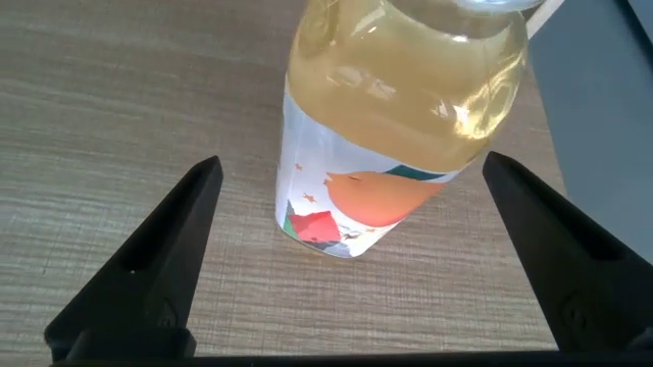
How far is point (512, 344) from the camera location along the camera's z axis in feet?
0.658
